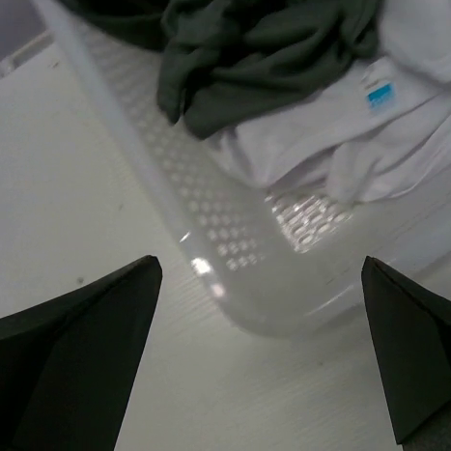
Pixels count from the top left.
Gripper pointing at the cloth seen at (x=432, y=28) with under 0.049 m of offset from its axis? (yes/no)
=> no
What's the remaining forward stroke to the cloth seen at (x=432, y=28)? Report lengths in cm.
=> 13.8 cm ahead.
